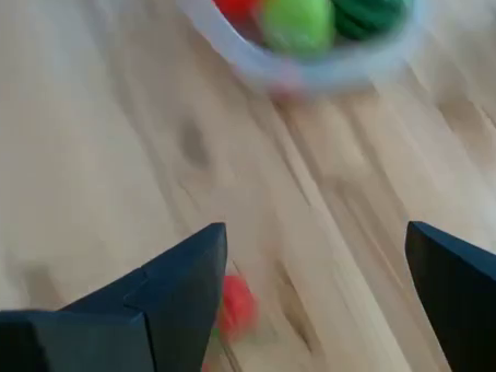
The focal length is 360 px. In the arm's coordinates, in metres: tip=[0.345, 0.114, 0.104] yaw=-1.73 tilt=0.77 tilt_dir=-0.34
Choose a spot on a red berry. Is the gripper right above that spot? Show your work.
Red berry: at (235, 304)
Spot straight below the gripper: (270, 279)
Gap right in the image ≈ -0.021 m
Gap up in the image ≈ -0.015 m
Image right, in the arm's axes = (cos(yaw), sin(yaw)) = (cos(-1.73), sin(-1.73)) = (-0.159, -0.987)
Image up, in the arm's axes = (-sin(yaw), cos(yaw)) = (0.987, -0.159)
Move = gap right × image right + gap up × image up = -0.021 × (-0.159, -0.987) + (-0.015) × (0.987, -0.159) = (-0.011, 0.023) m
New position = tip + move = (0.345, 0.114) + (-0.011, 0.023) = (0.334, 0.137) m
Length of the move = √((-0.011)² + 0.023²) = 0.025 m
Lined up (within 0.02 m)? 0.025 ≥ 0.02, so no
